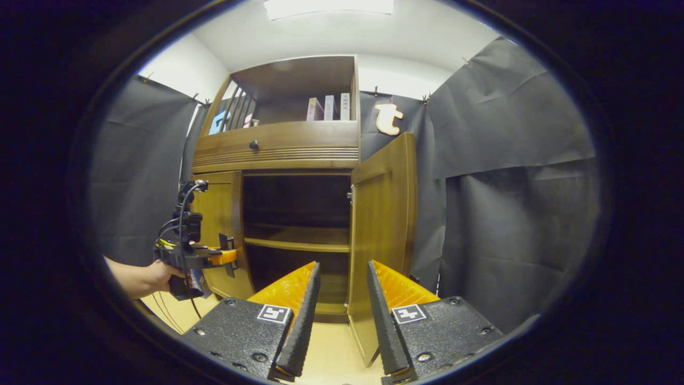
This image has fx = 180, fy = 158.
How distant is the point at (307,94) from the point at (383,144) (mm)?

577 mm

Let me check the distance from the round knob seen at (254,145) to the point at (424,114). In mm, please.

1244 mm

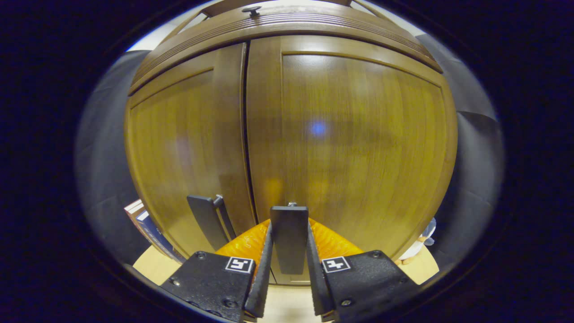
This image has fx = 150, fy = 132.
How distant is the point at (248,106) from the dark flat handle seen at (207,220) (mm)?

136 mm

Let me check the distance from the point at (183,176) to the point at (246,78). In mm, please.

152 mm

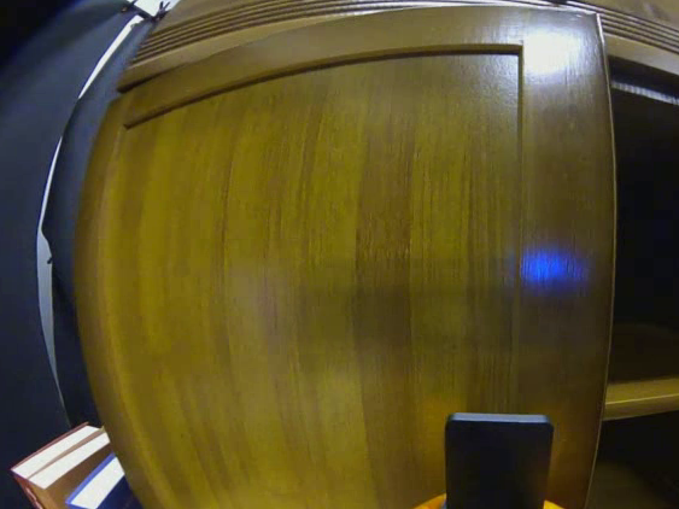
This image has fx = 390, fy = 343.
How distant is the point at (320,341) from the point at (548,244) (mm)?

96 mm

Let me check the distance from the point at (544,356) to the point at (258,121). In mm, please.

161 mm

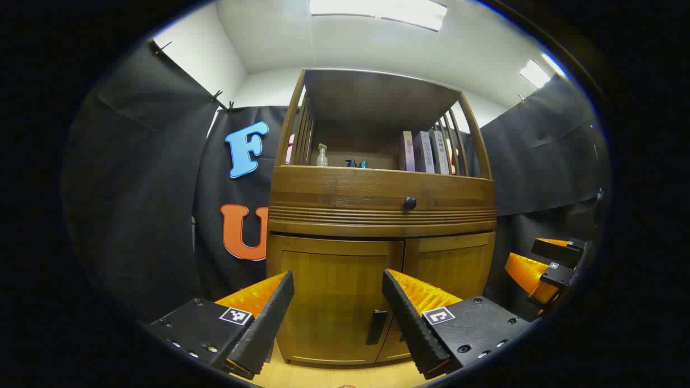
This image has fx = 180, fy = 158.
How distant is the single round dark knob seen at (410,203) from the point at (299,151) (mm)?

344 mm

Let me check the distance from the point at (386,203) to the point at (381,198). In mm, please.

14 mm

